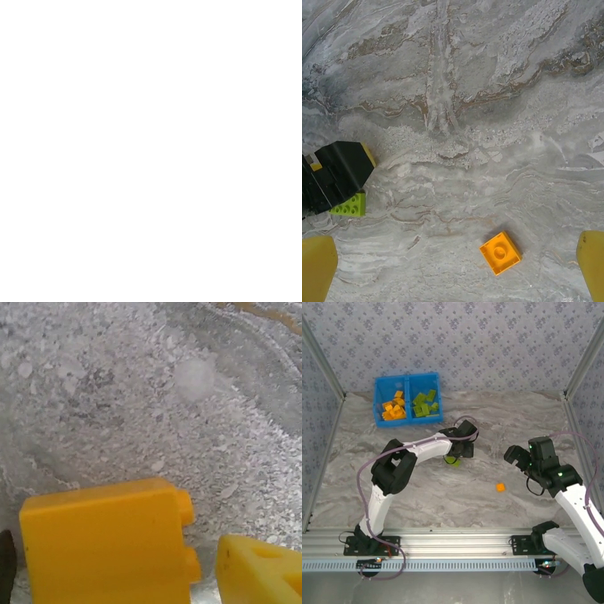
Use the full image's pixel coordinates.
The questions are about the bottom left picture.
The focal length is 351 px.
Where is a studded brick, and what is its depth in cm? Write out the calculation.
Pixel: (103, 565)
Edges: (29, 569), (184, 543)
Span in the image = √((184 - 29)² + (569 - 543)²) = 157 px
Actual span ≈ 3.8 cm
Depth = focal length × actual span / span in the image = 351 × 3.8 / 157 = 8.5 cm
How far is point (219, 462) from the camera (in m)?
0.102
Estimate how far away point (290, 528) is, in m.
0.105
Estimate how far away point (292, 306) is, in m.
0.103
